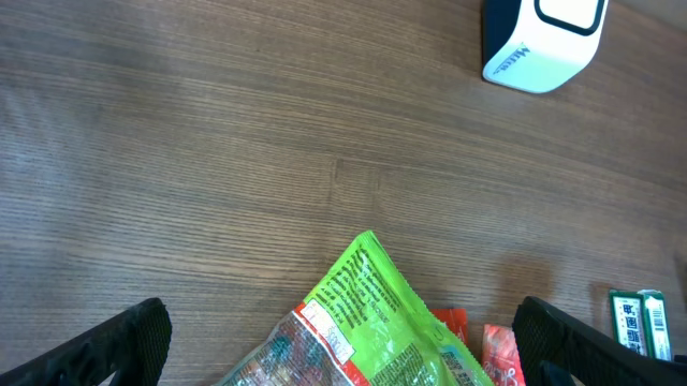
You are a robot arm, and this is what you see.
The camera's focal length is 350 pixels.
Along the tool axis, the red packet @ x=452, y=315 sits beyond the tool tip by 13.1 centimeters.
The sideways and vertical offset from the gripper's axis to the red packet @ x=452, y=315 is 8.5 centimeters right and 13.3 centimeters down.
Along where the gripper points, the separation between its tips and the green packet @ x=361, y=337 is 9.2 centimeters.
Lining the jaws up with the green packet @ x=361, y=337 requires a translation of 1.1 centimeters right and 11.1 centimeters down.
